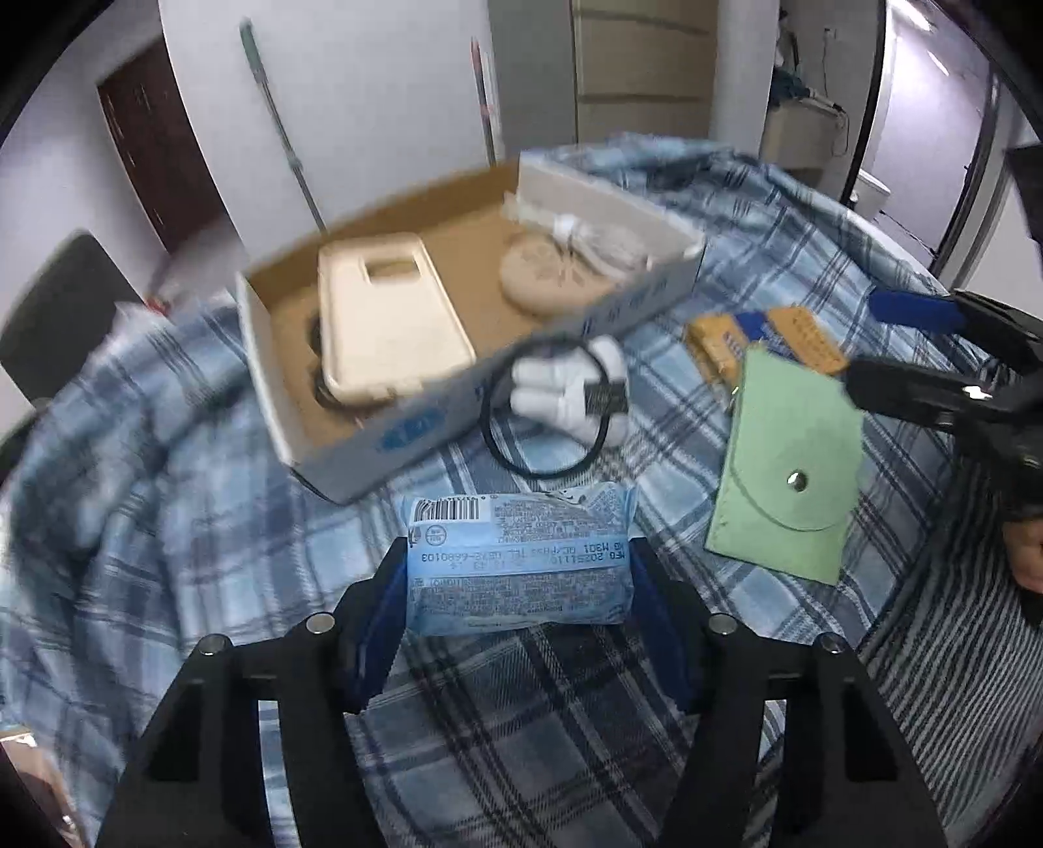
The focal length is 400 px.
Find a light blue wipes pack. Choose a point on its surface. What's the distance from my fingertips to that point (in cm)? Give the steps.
Where the fingertips would meet: pixel (520, 545), depth ≈ 13.1 cm
Light blue wipes pack: pixel (490, 563), depth ≈ 10.4 cm
Ahead = object depth - fingertip depth = 10.4 - 13.1 = -2.7 cm
Right of the fingertips ≈ -0.8 cm
Down from the fingertips ≈ -0.2 cm
Total distance = √(ahead² + right² + down²) = √((-2.7)² + (-0.8)² + (-0.2)²) = 2.8 cm
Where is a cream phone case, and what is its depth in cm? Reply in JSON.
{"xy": [392, 331], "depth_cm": 19.8}
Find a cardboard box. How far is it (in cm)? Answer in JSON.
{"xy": [342, 454], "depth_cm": 13.8}
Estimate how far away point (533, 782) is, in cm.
10.0
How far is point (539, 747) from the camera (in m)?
0.108
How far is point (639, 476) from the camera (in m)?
0.162
